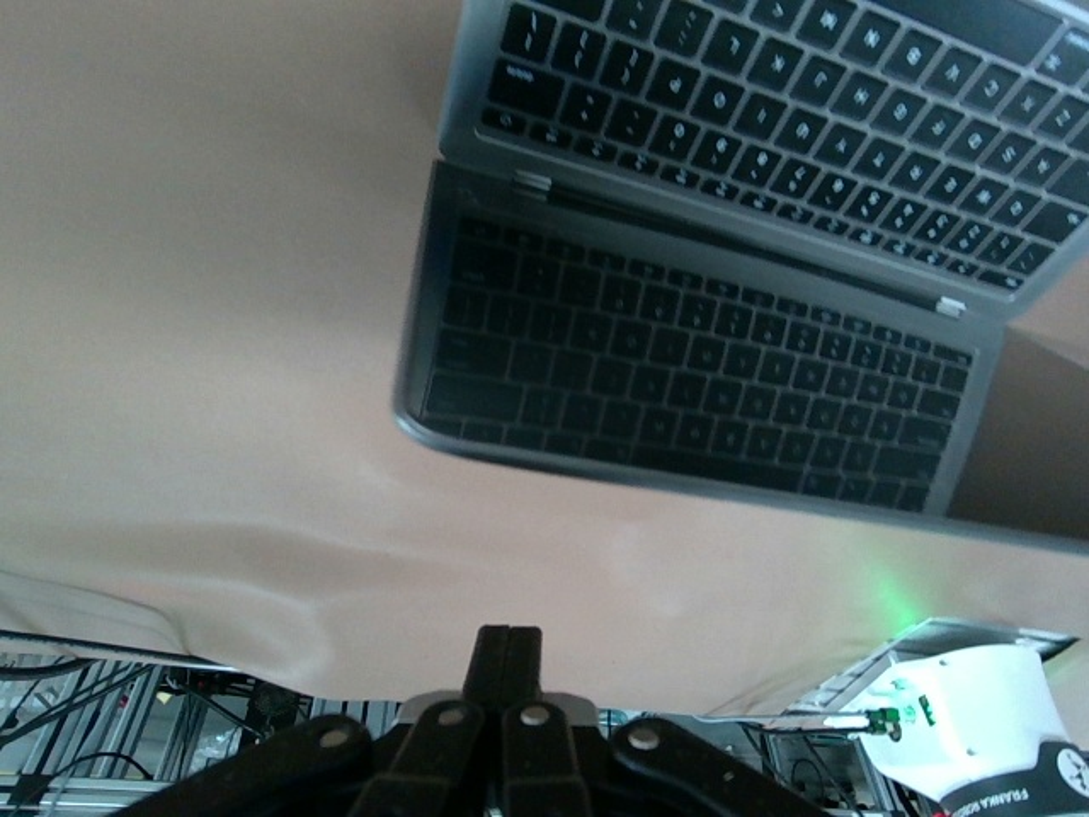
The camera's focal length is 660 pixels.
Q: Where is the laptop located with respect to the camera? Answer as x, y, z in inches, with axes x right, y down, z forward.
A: 3.4, -3.2, 11.7
